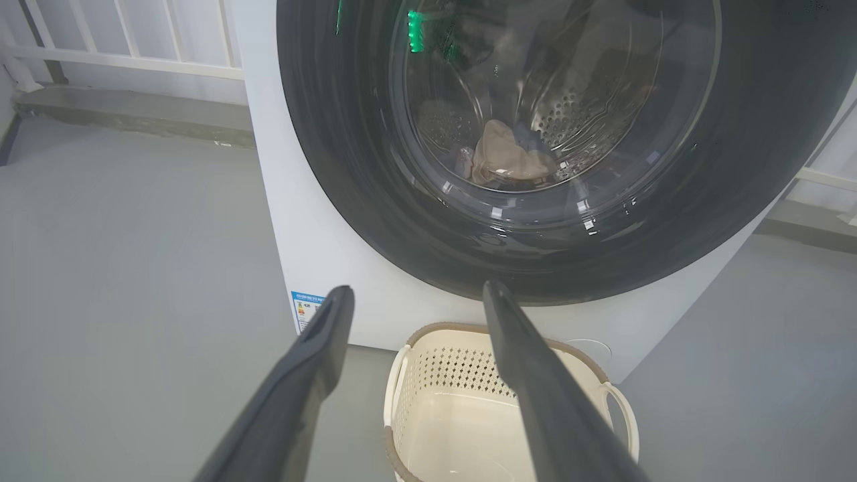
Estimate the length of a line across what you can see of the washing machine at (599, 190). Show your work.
True size ~ 52.7 cm
Endpoints: (266, 190), (782, 190)
Apparent size = 782 - 266 = 516 px
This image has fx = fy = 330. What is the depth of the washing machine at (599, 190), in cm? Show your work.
Distance = focal length * true size / apparent size = 330 * 52.7 / 516 = 33.7 cm
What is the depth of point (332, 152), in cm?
32.1
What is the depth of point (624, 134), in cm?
34.7
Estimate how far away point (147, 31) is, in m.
0.989
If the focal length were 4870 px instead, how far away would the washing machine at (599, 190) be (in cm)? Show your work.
Distance = focal length * true size / apparent size = 4870 * 52.7 / 516 = 497.4 cm
